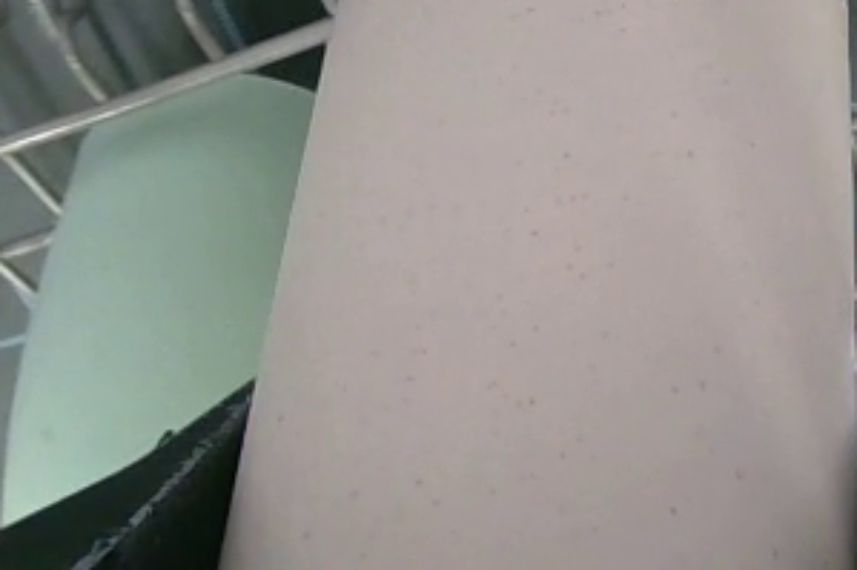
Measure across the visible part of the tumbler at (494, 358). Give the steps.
Real size ≈ 6.1 cm
Opposite edges: (265, 362), (856, 354)
Size in pixels = √((856 - 265)² + (362 - 354)²) = 591 px
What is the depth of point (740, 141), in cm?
11.8
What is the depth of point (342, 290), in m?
0.108
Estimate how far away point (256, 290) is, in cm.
20.4
